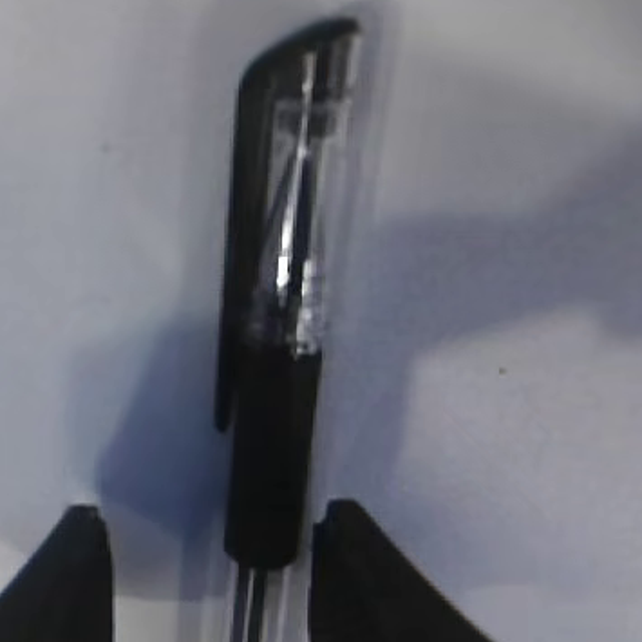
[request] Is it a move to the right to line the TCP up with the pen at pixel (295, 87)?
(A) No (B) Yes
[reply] B
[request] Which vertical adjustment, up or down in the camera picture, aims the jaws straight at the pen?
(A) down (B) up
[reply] B
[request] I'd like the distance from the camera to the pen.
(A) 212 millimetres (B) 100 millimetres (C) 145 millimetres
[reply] B
